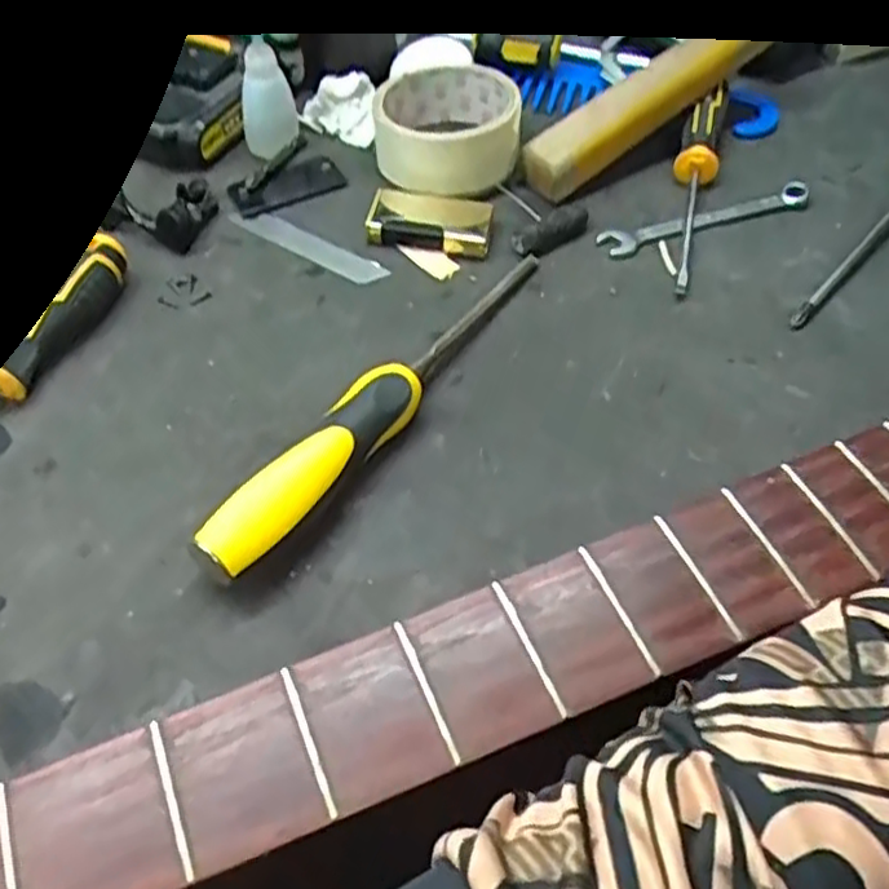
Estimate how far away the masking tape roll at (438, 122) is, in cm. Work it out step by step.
Opposite edges: (374, 130), (520, 130)
Actual size parallel to the image plane ≈ 9.0 cm
Size in the image = 520 - 374 = 146 px
Focal length ≈ 810 px
Depth = focal length × actual size / size in the image = 810 × 9.0 / 146 = 49.9 cm
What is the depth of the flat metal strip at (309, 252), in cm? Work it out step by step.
Opposite edges: (234, 212), (381, 279)
Actual size parallel to the image plane ≈ 9.2 cm
Size in the image = √((381 - 234)² + (279 - 212)²) = 162 px
Depth = focal length × actual size / size in the image = 810 × 9.2 / 162 = 46.0 cm
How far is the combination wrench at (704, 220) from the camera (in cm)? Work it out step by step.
Opposite edges: (596, 245), (809, 188)
Actual size parallel to the image plane ≈ 12.9 cm
Size in the image = √((809 - 596)² + (245 - 188)²) = 220 px
Depth = focal length × actual size / size in the image = 810 × 12.9 / 220 = 47.5 cm
